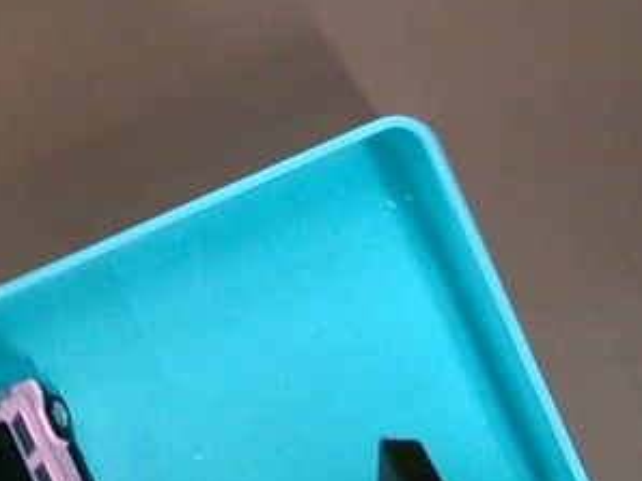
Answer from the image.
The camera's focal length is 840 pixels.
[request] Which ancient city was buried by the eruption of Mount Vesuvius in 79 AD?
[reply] Pompeii was buried by that eruption, along with nearby towns such as Herculaneum.
[request] How much distance lies between the bin floor seen at (363, 346) and pixel (184, 201), point to point? Answer in a sentence.
[reply] The 3D distance between the bin floor seen at (363, 346) and pixel (184, 201) comes to 11.3cm.
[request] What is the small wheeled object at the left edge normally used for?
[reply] Playing with, as a toy
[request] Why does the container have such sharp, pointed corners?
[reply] It doesn't; the visible corner is rounded.
[request] Looking at this photo, what's the depth of pixel (546, 369)? Tell me briefly.
[reply] In camera coordinates, pixel (546, 369) has a depth of 42.3cm.
[request] Give me the range from the camera to the bin floor seen at (363, 346). Answer in a sentence.
[reply] The camera sees the bin floor seen at (363, 346) at a depth of 42.2cm.
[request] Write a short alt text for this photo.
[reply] A corner of a shallow container on a brown surface, with a toy vehicle partly in view at the lower left.
